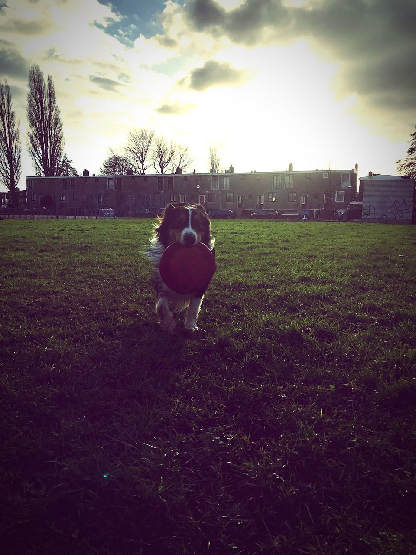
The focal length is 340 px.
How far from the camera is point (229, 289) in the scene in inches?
253

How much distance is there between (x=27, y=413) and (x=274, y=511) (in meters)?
1.94

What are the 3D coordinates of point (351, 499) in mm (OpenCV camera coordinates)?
(810, 1254, 1916)

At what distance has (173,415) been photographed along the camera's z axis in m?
2.61

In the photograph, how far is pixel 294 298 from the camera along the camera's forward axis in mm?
5793

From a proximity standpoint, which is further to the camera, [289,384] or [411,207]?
[411,207]

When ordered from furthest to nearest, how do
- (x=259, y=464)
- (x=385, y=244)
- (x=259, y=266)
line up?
(x=385, y=244) > (x=259, y=266) > (x=259, y=464)

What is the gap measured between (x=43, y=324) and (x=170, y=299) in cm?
173

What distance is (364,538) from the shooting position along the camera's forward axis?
1662mm

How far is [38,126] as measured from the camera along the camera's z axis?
2063 inches

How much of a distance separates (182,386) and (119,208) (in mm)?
56958

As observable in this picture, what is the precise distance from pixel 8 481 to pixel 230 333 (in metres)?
2.61

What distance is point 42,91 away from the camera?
2048 inches

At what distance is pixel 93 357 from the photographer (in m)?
3.57

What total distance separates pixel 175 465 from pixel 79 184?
68503 millimetres

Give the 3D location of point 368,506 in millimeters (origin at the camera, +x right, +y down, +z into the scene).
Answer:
(893, 1268, 1880)

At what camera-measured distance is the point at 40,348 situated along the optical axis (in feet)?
12.1

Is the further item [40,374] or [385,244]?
[385,244]

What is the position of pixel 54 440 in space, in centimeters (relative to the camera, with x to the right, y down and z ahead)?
(-105, 112, 232)

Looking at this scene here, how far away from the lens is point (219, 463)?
7.09ft

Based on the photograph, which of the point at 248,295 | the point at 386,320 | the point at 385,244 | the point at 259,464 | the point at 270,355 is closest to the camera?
the point at 259,464

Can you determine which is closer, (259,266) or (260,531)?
(260,531)

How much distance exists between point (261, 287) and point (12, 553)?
5.47 metres
